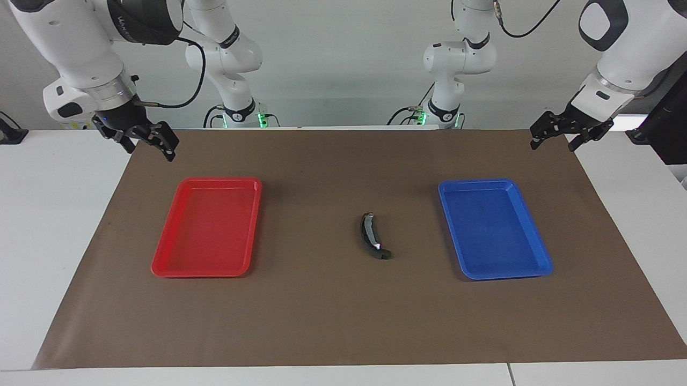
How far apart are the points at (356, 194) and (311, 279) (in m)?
0.315
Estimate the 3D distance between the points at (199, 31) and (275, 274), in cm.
76.5
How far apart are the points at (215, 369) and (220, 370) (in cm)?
1.2
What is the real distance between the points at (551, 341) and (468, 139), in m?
0.698
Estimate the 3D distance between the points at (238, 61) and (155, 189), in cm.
49.8
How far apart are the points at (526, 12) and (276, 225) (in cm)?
151.3
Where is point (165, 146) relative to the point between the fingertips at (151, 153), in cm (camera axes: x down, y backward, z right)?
-0.7, 5.9, 6.2
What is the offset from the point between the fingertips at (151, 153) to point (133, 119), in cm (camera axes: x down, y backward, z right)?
-4.7, 12.2, 3.9
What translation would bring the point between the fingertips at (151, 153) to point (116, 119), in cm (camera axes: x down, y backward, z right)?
-4.1, 14.1, 2.2
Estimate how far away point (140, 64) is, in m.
1.662
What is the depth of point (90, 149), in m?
1.162
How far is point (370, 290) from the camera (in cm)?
89.6
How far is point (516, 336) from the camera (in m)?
0.830
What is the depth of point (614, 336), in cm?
83.9
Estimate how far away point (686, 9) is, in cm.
46.6
